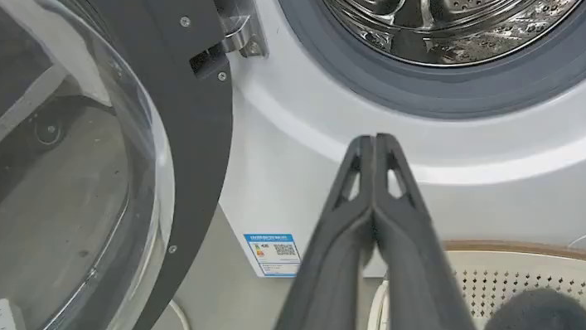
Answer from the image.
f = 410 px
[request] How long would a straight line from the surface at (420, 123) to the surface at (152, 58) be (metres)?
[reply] 0.262 metres.
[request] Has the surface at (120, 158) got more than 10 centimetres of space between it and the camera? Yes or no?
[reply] Yes.
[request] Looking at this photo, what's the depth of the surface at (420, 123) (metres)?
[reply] 0.418 metres.
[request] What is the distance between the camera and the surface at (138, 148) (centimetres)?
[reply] 30.7 centimetres.
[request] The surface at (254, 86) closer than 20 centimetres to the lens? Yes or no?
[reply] No.
